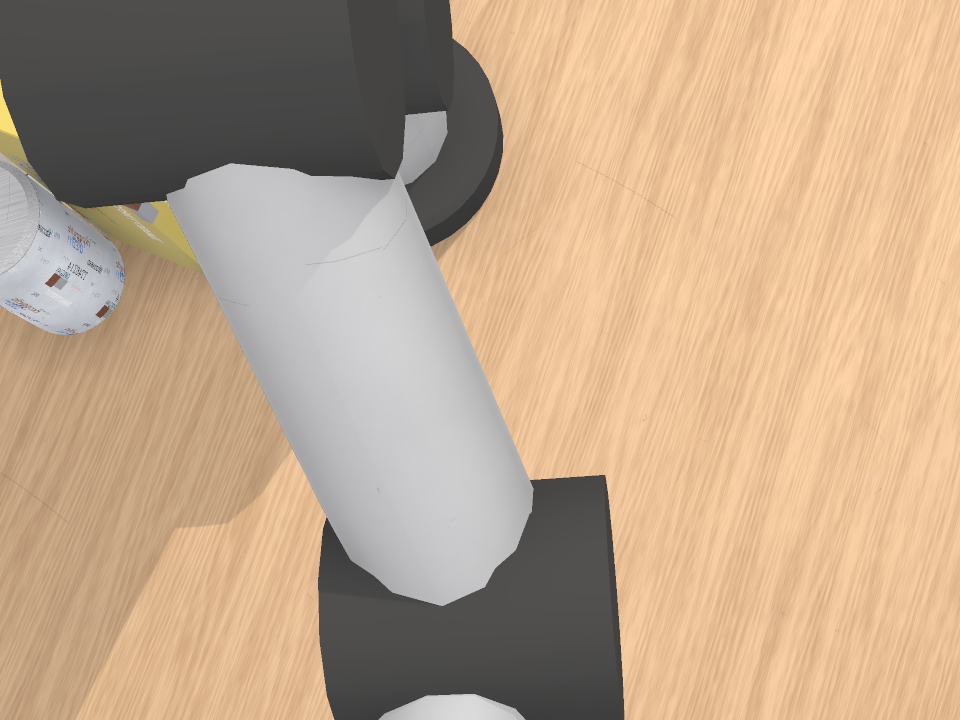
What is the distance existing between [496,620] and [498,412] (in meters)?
0.08

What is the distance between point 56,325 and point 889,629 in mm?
486

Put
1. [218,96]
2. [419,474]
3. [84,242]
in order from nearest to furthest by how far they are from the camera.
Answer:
[218,96], [419,474], [84,242]

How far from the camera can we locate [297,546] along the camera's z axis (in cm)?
74.8

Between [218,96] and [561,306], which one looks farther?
[561,306]

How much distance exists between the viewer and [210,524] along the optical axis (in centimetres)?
75.7

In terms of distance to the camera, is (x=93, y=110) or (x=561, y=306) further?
(x=561, y=306)

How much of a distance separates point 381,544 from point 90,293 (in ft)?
1.09

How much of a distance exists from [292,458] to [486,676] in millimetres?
283

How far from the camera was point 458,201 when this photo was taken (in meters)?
0.74

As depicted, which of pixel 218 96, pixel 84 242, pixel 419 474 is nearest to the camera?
pixel 218 96

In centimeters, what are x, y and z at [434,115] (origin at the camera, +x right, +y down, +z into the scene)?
(-2.4, -13.1, 71.9)

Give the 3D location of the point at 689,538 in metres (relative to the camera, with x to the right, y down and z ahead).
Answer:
(0.112, 0.096, 0.722)

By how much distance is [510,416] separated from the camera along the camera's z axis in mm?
749

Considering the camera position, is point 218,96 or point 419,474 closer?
point 218,96

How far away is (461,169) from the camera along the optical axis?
2.451ft

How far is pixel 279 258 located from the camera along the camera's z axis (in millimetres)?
447

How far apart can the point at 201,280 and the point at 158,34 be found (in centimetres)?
39.1

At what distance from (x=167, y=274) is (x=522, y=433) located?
0.23 m

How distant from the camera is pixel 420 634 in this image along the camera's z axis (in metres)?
0.50

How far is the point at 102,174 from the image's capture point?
438 mm

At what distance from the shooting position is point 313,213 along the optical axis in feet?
1.46

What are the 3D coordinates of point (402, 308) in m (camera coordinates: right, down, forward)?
(-0.027, -0.018, 0.467)
